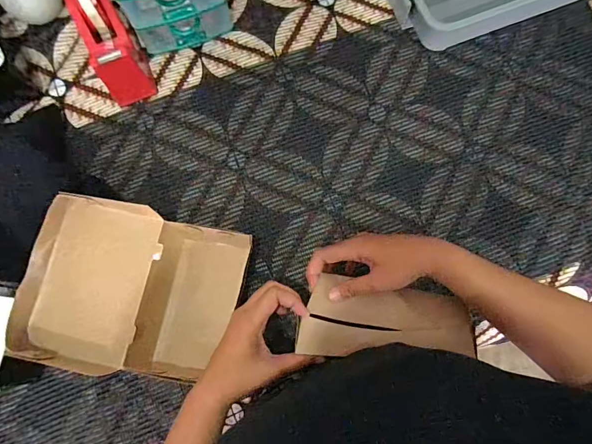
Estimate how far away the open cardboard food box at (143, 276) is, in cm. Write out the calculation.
Endpoints: (27, 268), (230, 320)
True span ≈ 24.9 cm
Apparent span = √((230 - 27)² + (320 - 268)²) = 210 px
Focal length ≈ 390 px
Depth = focal length · true span / apparent span = 390 · 24.9 / 210 = 46.2 cm
